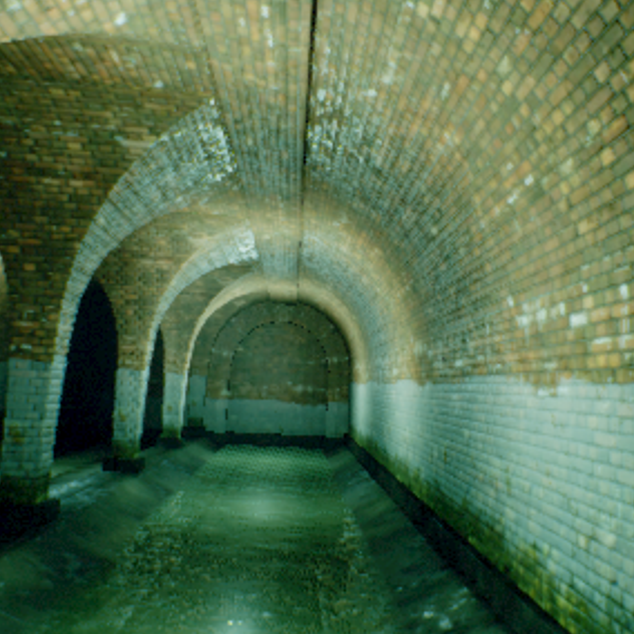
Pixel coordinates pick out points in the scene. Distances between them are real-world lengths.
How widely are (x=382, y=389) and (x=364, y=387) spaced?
3635mm

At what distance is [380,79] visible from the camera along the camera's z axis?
5707mm

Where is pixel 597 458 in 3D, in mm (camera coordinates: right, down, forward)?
(1689, 843, 4207)

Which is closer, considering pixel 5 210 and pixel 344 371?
pixel 5 210

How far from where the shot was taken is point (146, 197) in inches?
346

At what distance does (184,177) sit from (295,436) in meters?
15.4

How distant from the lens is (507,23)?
13.0 feet

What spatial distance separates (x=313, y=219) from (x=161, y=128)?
4.39 metres

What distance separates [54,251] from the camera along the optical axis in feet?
27.0

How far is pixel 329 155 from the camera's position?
8.09m

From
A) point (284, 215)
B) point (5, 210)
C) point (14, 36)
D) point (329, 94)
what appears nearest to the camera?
point (14, 36)

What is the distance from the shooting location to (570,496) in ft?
15.1

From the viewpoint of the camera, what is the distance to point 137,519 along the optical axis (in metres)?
10.2

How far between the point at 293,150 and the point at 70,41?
2665 millimetres

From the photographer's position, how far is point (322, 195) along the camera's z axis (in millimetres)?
9798

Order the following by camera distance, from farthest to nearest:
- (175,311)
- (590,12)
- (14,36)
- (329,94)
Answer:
(175,311) > (329,94) > (14,36) > (590,12)

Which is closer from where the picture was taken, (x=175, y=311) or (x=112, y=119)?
(x=112, y=119)

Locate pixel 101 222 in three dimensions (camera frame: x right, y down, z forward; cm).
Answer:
(-244, -110, 833)

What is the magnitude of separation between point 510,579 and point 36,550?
4633mm

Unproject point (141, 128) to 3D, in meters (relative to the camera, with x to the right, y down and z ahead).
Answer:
(-1.75, -1.92, 7.30)

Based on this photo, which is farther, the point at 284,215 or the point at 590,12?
the point at 284,215

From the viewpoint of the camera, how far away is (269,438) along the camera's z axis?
23.2m

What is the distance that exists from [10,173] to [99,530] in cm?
433
